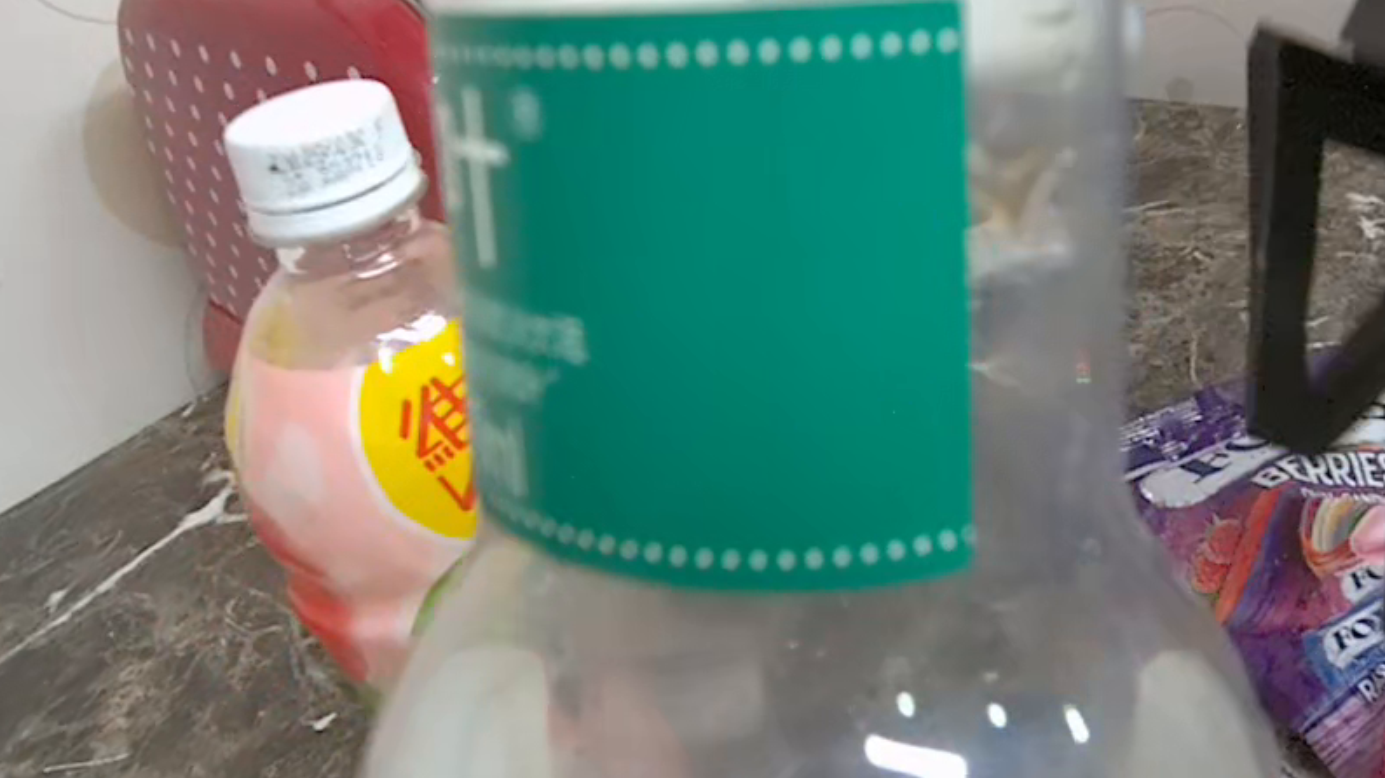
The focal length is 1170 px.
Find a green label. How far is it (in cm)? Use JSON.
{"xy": [703, 173], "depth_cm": 5.6}
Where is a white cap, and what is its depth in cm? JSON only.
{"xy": [320, 150], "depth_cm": 20.4}
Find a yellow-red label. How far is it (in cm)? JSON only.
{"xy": [412, 382], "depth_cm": 21.2}
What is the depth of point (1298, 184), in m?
0.230
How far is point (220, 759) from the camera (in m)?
0.372
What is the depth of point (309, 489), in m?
0.213
